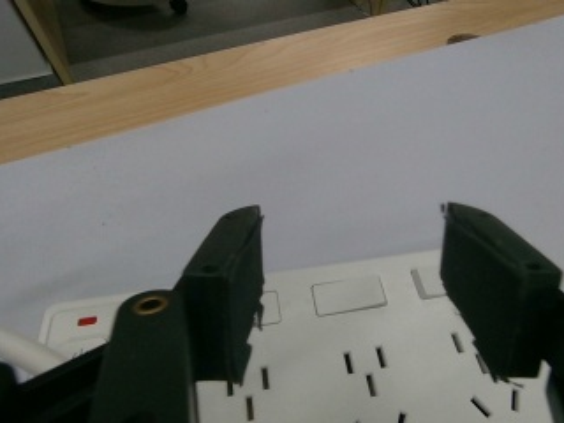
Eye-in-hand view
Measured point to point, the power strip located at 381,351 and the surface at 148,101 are 0.254 m apart.
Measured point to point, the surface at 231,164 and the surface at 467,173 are 0.146 m apart.
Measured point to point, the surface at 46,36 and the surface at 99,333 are 1.349 m apart.
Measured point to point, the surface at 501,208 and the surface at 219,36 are 1.463 m apart.
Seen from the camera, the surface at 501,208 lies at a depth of 0.212 m.
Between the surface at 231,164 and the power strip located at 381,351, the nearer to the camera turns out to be the power strip located at 381,351.
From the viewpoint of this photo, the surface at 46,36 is 1.197 m away.
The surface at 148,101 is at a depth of 0.304 m.
